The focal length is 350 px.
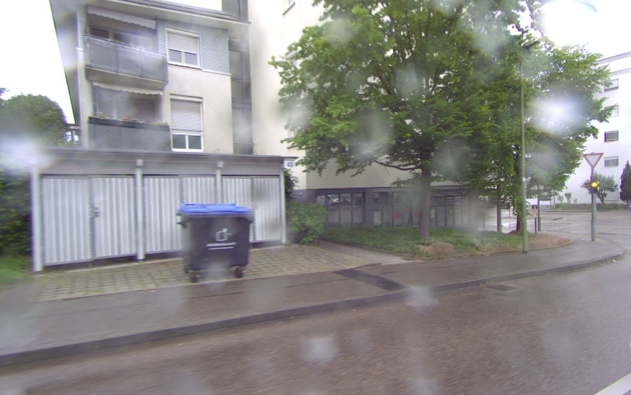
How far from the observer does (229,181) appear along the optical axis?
851 centimetres

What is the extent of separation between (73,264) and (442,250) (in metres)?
8.72

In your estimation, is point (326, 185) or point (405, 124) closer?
point (405, 124)

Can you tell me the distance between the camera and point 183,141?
1531cm

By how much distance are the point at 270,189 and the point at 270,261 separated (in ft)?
7.21

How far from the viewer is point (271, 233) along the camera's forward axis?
9.09 m

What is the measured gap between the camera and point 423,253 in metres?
8.99

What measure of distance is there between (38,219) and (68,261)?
3.64 feet

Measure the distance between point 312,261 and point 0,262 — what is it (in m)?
6.04

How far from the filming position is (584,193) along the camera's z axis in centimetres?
4171

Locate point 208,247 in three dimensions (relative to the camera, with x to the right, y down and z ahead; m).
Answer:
(-1.85, 0.83, 5.98)

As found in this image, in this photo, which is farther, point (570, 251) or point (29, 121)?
point (29, 121)

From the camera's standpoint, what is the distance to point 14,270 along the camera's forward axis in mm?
6207

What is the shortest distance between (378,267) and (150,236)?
5.00 meters

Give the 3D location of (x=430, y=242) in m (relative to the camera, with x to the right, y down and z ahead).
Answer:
(3.09, 1.17, 9.35)

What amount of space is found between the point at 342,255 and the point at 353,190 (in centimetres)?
731

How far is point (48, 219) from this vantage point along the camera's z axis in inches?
257

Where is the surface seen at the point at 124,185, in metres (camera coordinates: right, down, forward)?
(-4.01, -0.24, 7.22)

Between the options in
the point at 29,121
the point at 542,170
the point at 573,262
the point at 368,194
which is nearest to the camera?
the point at 573,262

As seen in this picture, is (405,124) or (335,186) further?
(335,186)

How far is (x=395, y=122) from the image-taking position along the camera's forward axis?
8607mm

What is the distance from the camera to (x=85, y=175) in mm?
6867

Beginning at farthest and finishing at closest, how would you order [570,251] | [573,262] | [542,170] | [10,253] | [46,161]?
[542,170] → [570,251] → [573,262] → [10,253] → [46,161]
